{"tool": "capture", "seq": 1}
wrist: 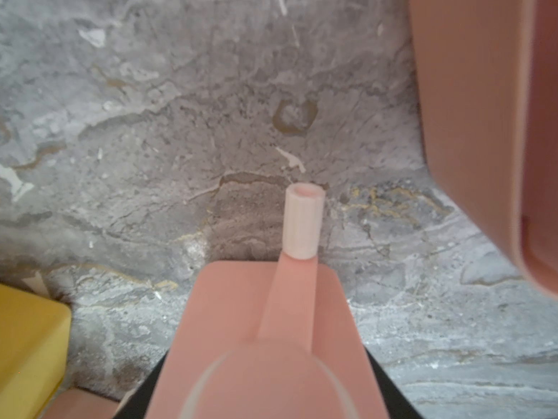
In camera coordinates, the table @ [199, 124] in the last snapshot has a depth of 8.0 cm.
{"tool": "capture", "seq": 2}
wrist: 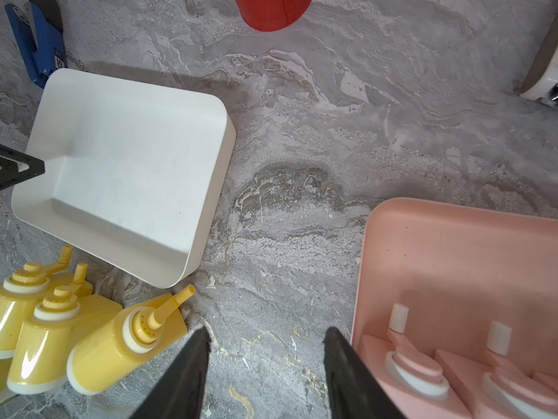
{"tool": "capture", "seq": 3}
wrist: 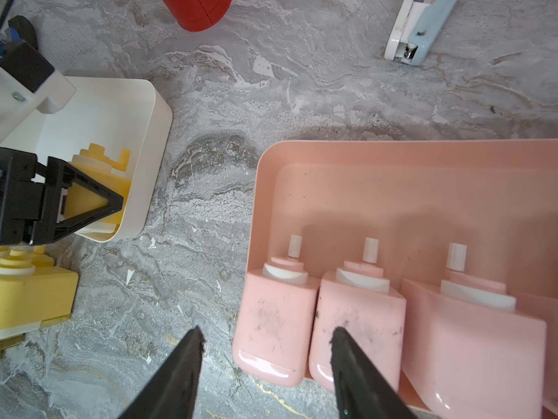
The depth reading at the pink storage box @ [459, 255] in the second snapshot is 21.2 cm.
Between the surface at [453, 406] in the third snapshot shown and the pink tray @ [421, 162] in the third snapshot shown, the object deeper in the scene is the pink tray @ [421, 162] in the third snapshot shown.
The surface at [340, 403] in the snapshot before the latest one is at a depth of 8.1 cm.
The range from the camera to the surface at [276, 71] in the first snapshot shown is 7.5 cm.
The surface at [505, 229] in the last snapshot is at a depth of 20.9 cm.
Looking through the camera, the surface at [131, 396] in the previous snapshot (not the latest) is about 27.2 cm away.
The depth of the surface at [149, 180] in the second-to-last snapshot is 28.8 cm.
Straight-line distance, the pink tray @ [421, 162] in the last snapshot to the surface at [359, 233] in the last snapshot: 8.1 cm.
